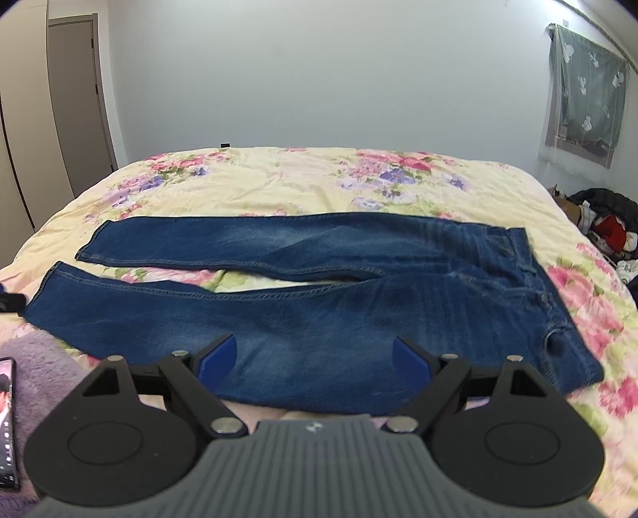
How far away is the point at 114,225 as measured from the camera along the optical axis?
612 millimetres

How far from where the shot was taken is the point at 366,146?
206.4cm

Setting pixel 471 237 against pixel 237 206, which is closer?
pixel 471 237

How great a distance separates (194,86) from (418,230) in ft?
7.988

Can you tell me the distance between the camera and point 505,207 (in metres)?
0.700

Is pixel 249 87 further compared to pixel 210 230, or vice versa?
pixel 249 87

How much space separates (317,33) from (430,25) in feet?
2.589

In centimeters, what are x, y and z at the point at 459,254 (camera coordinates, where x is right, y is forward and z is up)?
(26.1, 50.1, 2.5)

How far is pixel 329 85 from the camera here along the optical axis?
1848 millimetres

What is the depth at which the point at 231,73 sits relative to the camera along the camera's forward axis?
76.23 inches

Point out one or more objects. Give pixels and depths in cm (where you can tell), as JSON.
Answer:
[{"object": "waistband", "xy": [534, 287], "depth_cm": 42.9}, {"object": "phone", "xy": [8, 422]}, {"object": "purple fuzzy blanket", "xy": [40, 359]}]

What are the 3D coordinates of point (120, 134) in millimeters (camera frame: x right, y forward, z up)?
(-2139, 2526, 1466)

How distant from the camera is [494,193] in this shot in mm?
758

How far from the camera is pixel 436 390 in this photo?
2.77 inches

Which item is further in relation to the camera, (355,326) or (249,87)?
(249,87)

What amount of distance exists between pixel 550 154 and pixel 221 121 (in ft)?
8.881

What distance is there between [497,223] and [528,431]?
27.69 inches

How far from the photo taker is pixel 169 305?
0.418 meters
